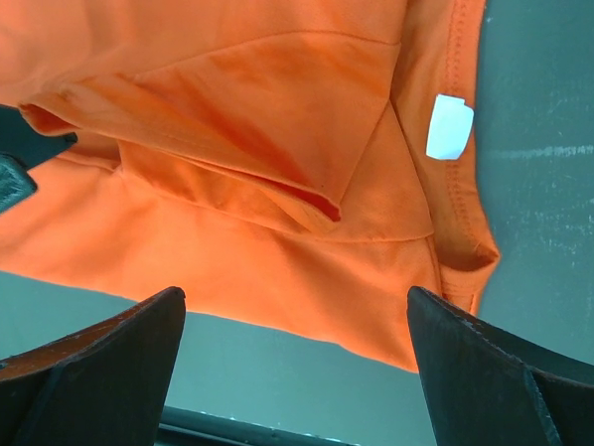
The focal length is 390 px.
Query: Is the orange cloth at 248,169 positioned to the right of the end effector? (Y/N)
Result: N
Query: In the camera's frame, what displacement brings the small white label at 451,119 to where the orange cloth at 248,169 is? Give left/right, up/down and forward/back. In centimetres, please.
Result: Left 9.0 centimeters; down 2.1 centimeters; forward 0.8 centimeters
